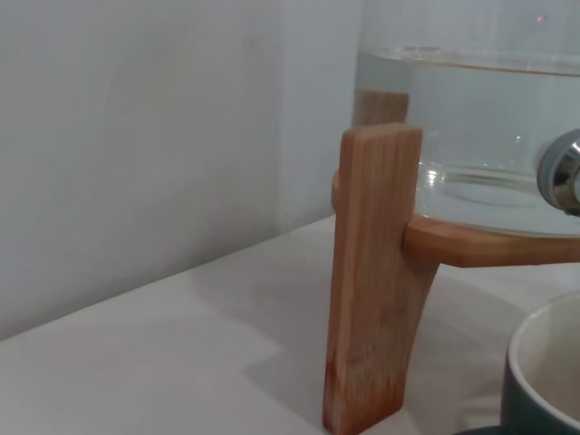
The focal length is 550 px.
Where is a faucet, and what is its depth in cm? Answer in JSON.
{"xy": [564, 173], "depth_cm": 20.7}
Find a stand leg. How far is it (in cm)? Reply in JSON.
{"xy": [366, 273], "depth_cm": 23.1}
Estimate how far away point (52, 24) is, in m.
0.306
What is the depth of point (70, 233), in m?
0.351
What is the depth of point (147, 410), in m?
0.272
